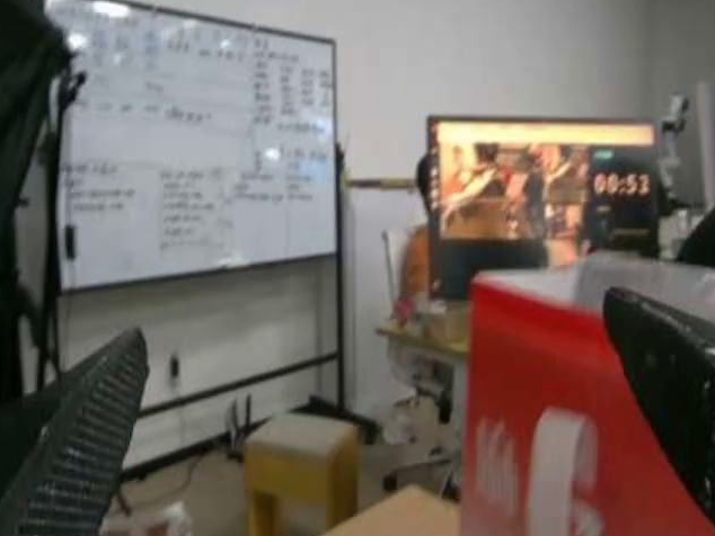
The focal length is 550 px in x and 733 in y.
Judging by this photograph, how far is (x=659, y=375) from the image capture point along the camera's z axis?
10.4cm

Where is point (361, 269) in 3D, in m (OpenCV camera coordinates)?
(0.014, 0.009, 3.175)

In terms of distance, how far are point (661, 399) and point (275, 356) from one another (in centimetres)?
306.8

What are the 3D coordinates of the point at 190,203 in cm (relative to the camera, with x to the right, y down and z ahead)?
(-75.5, -21.7, 242.2)

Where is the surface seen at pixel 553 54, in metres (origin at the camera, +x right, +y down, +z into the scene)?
(1.630, -1.345, 4.730)

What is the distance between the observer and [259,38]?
262.4 centimetres

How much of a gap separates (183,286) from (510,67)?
2.89 metres

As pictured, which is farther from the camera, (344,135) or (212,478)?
(344,135)

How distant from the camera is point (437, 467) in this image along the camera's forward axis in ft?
9.04

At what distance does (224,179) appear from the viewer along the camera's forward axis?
253.6cm

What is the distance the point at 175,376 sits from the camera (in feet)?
8.72

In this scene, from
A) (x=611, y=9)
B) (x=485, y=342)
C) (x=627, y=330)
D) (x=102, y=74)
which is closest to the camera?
(x=627, y=330)

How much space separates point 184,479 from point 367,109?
1.87m

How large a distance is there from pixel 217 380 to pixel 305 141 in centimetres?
104.4

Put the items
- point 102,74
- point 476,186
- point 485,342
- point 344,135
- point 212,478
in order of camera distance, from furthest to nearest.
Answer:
point 344,135 → point 212,478 → point 102,74 → point 476,186 → point 485,342

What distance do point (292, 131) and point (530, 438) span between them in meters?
2.59

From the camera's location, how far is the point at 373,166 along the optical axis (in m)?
3.37

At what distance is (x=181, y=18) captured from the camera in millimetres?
2335

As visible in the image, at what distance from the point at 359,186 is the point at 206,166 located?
921 mm

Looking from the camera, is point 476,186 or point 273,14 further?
point 273,14

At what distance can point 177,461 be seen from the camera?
2711 mm

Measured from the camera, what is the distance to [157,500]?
2.44 meters

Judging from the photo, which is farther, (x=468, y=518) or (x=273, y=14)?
(x=273, y=14)
